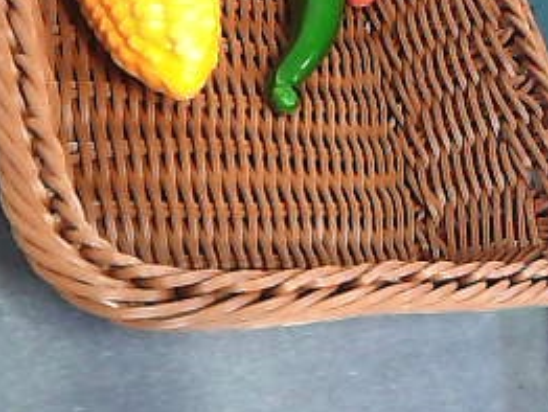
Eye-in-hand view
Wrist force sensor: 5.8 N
What's the range from the camera to point [329, 262]? Answer in inches. -> Approx. 12.7 in.
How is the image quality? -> Well lit but slightly soft.
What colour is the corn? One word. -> Yellow
Estimate depth: the brown wicker basket seen at [318, 218]. Answer in inches. -> Approx. 12.9 in.
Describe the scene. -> A brown woven basket with a braided rim sits on a grey-blue surface. Inside it, near the top of the view, are a yellow corn cob and a curved green item that looks like a chili pepper. A bit of something red shows beside the green item at the top edge.
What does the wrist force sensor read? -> The wrist force sensor reads 5.8 N.
